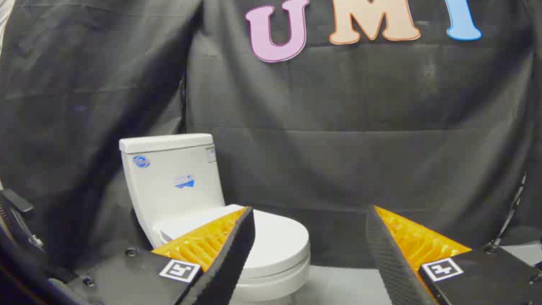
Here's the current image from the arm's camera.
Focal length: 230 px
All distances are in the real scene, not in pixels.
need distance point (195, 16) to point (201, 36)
My estimate is 5.6 inches.
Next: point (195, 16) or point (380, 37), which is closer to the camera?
It's point (380, 37).
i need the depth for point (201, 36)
The depth is 38.8 inches.
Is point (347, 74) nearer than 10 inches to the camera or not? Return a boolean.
false
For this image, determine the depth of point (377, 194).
I'd estimate 31.1 inches.
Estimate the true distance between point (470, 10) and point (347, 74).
Close to 24.0 inches.
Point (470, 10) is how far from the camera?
The camera is 18.4 inches from point (470, 10).
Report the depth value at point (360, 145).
Depth: 31.1 inches.
